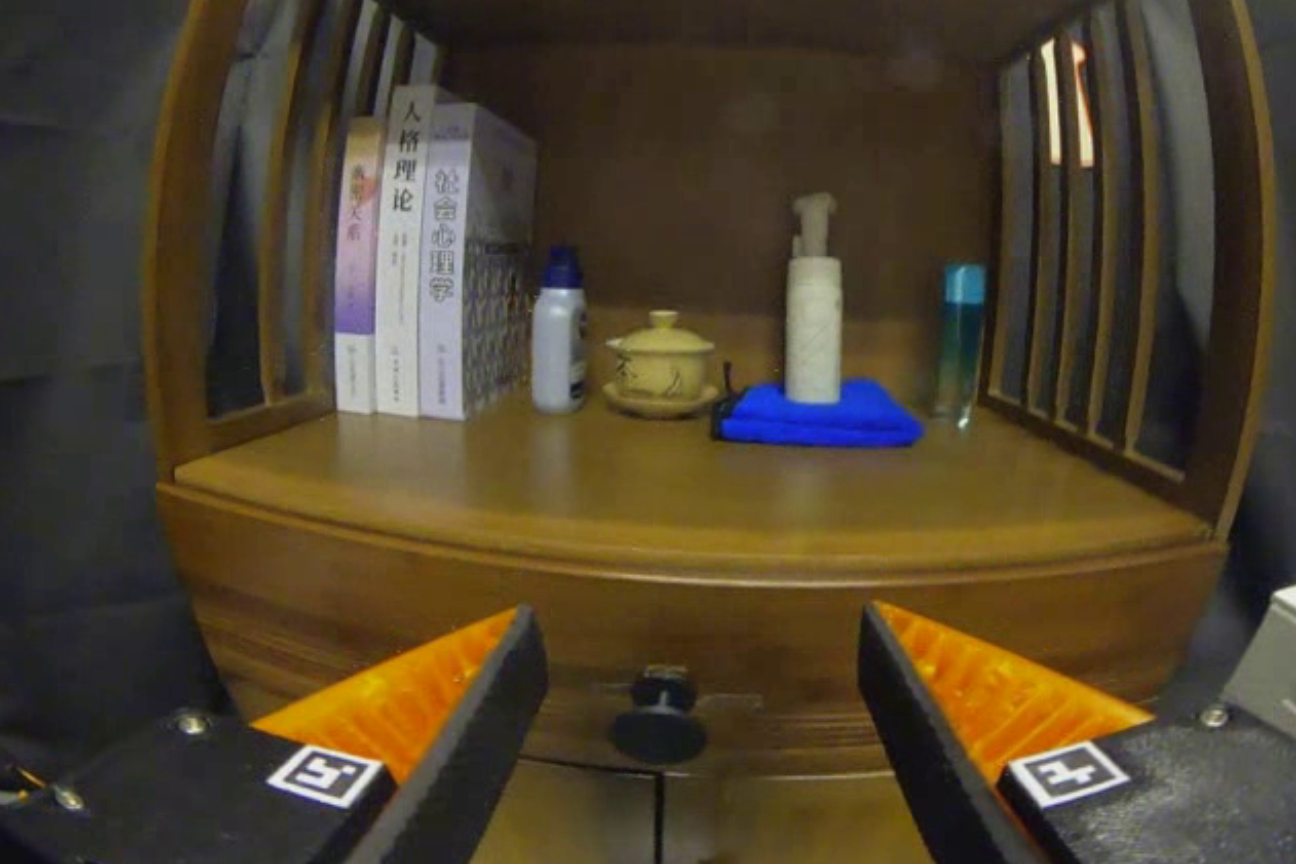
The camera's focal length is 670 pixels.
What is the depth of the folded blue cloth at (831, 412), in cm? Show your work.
Real span ≈ 12.9 cm
Edges: (726, 412), (912, 412)
Span in the image = 912 − 726 = 186 px
Depth = focal length × real span ÷ span in the image = 670 × 12.9 ÷ 186 = 46.5 cm
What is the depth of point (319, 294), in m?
0.415
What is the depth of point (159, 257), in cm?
25.3
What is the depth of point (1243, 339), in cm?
24.4
